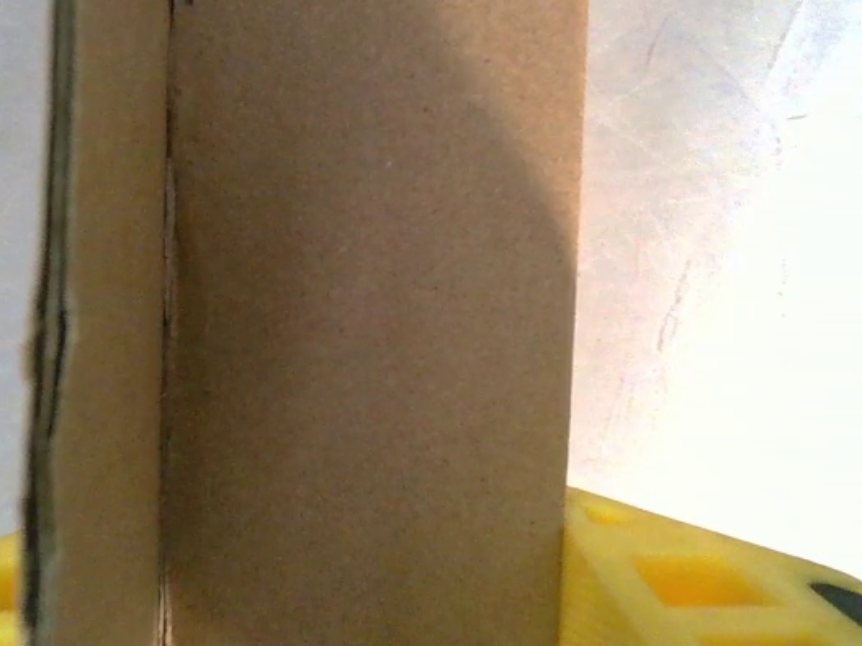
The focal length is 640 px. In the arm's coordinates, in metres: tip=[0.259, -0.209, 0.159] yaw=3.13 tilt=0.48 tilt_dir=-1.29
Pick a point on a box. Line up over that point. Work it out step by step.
Box: at (301, 350)
Where the gripper would land: (351, 523)
Gap right in the picture ≈ -0.002 m
Gap up in the picture ≈ 0.027 m
Picture right, in the arm's axes = (cos(yaw), sin(yaw)) = (cos(3.13), sin(3.13)) = (-1.000, 0.012)
Picture up, in the arm's axes = (-sin(yaw), cos(yaw)) = (-0.012, -1.000)
Move = gap right * picture right + gap up * picture up = -0.002 * (-1.000, 0.012) + 0.027 * (-0.012, -1.000) = (0.002, -0.027) m
Target = tip + move = (0.259, -0.209) + (0.002, -0.027) = (0.261, -0.236) m
Length of the move = sqrt(0.002^2 + (-0.027)^2) = 0.027 m
Lined up to begin with (within 0.02 m)? 0.027 >= 0.02, so no
